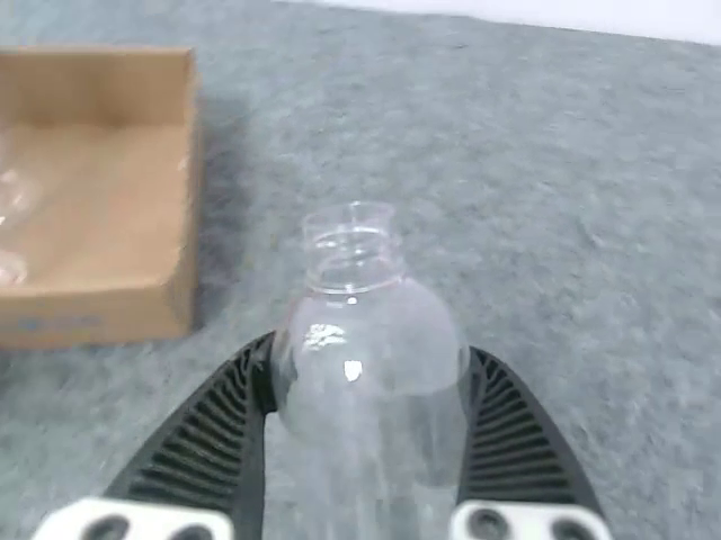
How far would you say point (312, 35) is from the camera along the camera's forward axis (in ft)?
1.415

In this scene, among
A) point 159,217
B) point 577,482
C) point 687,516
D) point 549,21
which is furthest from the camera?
point 549,21

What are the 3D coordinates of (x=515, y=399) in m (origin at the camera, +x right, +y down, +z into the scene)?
(0.030, 0.027, 0.106)

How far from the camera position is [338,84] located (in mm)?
393

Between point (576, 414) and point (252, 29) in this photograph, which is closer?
point (576, 414)

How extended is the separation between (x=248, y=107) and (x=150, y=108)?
2.65 inches

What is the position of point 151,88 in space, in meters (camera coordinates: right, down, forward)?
(-0.150, -0.126, 0.350)

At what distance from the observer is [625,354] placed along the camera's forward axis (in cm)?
26.0

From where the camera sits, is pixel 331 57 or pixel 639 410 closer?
pixel 639 410

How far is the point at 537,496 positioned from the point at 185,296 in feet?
0.681

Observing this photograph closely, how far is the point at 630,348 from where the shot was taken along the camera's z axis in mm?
262

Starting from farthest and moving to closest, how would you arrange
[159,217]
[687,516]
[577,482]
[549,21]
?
[549,21]
[159,217]
[687,516]
[577,482]

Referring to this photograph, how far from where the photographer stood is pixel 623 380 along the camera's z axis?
252 millimetres

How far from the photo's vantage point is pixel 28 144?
0.346 m

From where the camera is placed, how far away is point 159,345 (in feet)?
0.819

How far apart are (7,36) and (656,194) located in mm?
530

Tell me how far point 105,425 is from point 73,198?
0.164 m

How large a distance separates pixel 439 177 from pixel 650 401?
0.578ft

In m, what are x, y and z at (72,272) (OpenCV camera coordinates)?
(-0.169, 0.001, 0.289)

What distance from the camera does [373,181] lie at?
1.083ft

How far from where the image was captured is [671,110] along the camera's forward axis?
0.389 meters

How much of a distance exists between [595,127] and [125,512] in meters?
0.381

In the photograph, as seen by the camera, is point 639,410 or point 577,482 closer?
point 577,482
